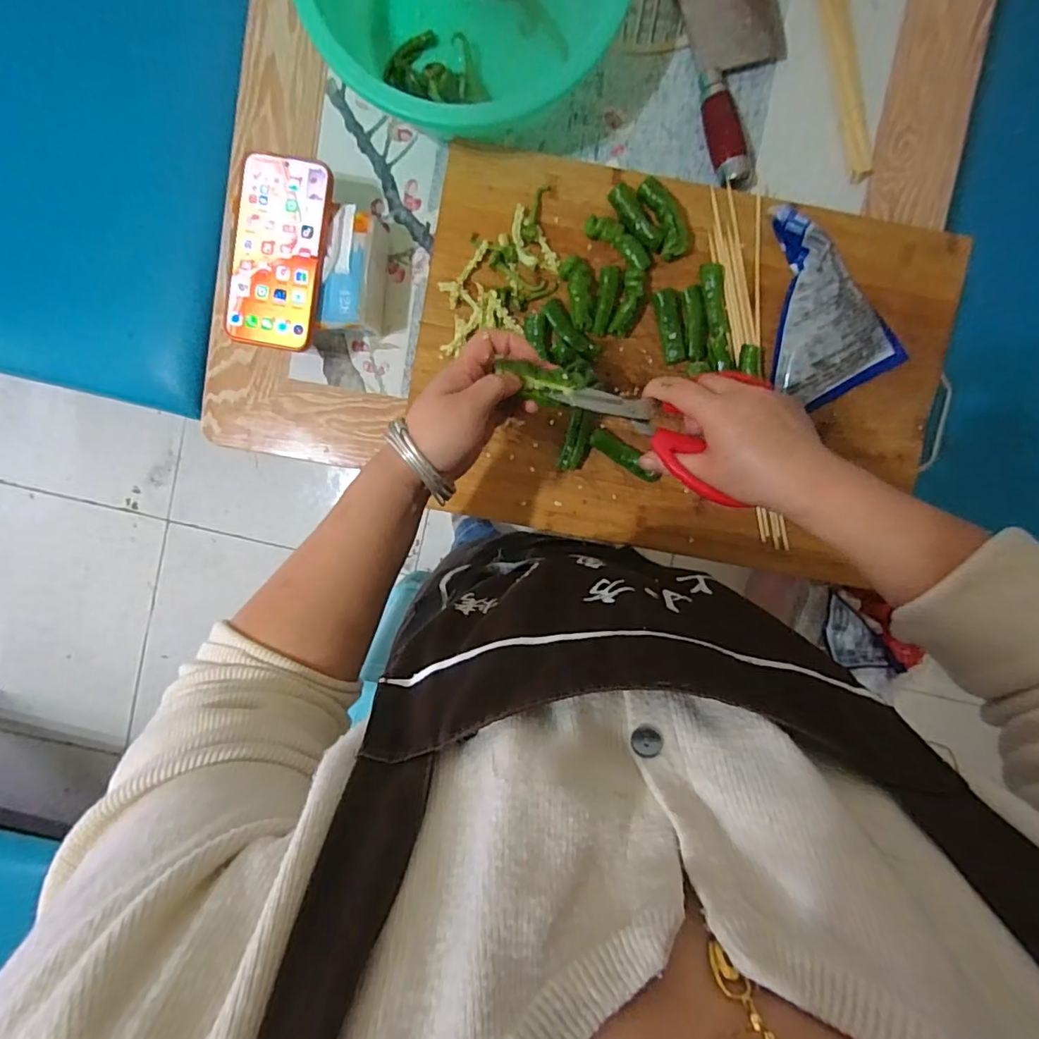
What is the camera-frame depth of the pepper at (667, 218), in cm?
49.7
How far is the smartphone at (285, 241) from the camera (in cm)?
48.0
